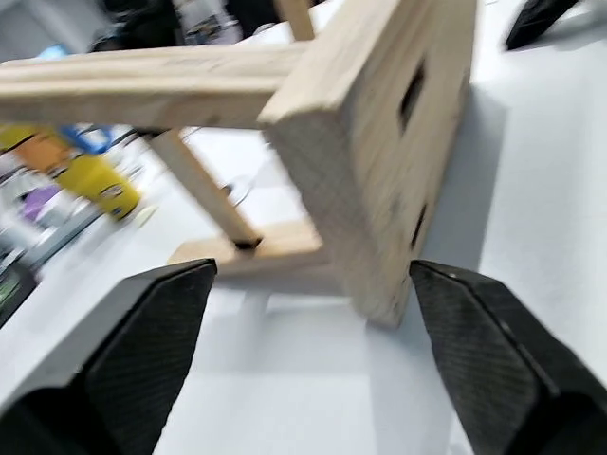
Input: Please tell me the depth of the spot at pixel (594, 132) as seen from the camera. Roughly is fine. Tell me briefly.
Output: About 181mm from the camera.
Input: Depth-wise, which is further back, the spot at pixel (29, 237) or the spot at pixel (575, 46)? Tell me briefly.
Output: Farther: the spot at pixel (29, 237)
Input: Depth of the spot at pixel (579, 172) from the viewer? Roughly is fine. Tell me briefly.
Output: 170mm, roughly.
